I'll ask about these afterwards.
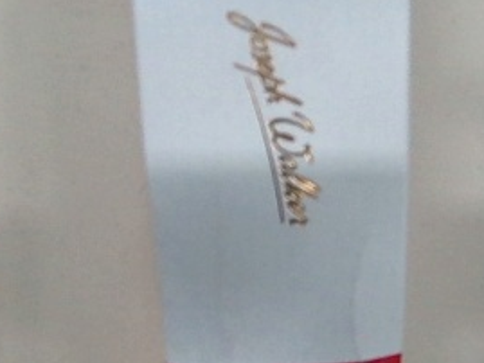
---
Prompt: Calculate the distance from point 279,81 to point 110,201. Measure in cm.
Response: 9.2 cm

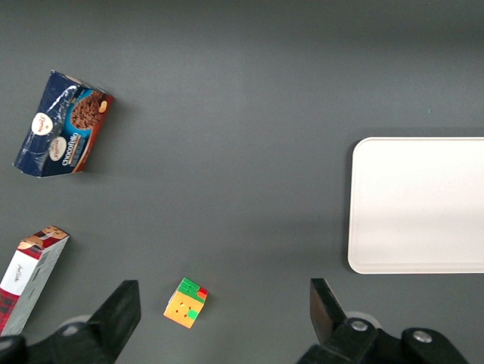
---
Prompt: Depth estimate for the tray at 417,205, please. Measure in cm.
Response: 56.9 cm

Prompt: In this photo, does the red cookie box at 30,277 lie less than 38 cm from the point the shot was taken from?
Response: no

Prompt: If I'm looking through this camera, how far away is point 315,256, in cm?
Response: 58.5 cm

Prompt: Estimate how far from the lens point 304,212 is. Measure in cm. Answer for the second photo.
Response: 57.3 cm

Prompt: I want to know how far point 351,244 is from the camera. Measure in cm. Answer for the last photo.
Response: 57.8 cm

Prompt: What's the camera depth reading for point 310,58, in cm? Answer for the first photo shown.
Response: 11.3 cm

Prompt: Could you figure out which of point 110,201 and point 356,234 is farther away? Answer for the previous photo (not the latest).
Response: point 110,201

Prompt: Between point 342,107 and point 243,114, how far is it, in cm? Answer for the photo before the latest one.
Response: 1.6 cm

